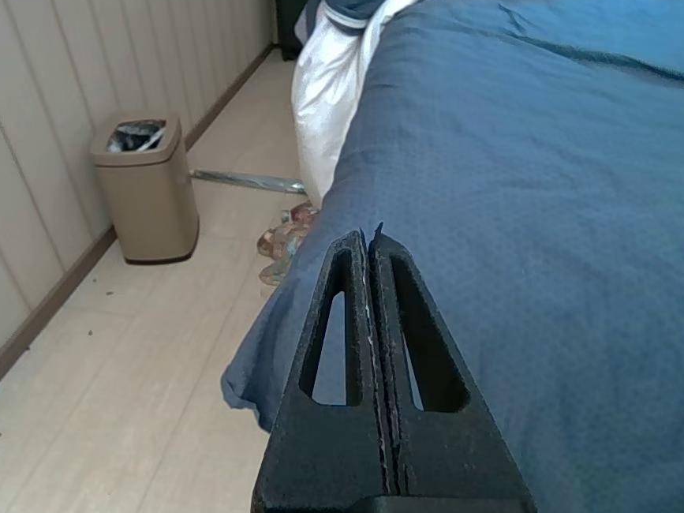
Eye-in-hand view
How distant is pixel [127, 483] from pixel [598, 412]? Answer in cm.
Close to 62.0 cm.

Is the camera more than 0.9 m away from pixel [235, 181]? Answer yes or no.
yes

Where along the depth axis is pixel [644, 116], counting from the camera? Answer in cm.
The depth is 47.5 cm.

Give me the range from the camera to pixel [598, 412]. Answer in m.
I'd say 0.321 m.

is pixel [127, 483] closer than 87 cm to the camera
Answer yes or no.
yes

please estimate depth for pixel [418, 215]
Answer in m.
Somewhere near 0.348 m.

